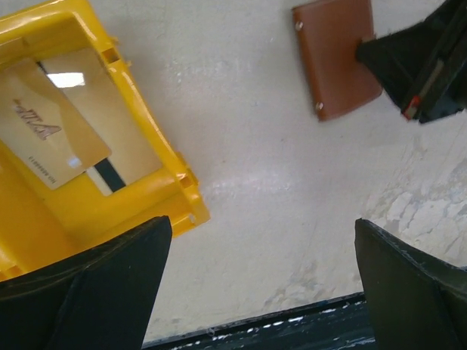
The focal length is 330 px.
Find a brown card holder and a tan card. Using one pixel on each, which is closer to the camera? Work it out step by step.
Brown card holder: at (332, 20), depth ≈ 29.0 cm
Tan card: at (16, 100), depth ≈ 22.9 cm
Depths: 22.9 < 29.0
Answer: tan card
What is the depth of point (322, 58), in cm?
29.6
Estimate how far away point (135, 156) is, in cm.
27.1
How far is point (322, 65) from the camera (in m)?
0.298
